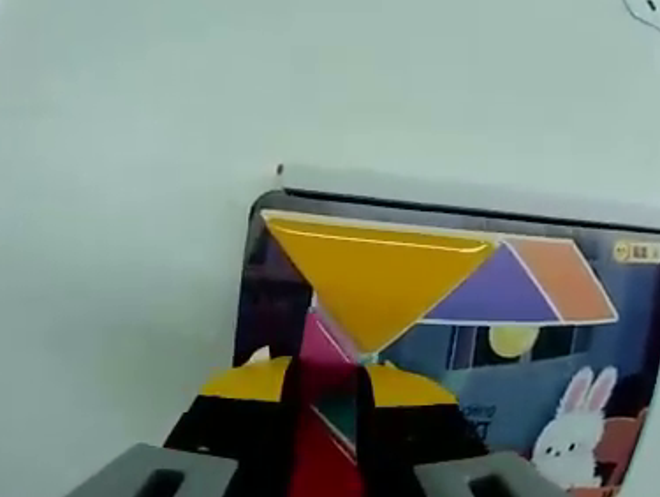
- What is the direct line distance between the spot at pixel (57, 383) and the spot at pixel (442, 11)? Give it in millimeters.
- About 340mm, straight-line.
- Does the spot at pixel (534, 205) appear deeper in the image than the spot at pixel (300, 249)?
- Yes.
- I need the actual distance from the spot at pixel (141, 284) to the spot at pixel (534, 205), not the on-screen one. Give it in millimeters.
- Straight line: 212mm.
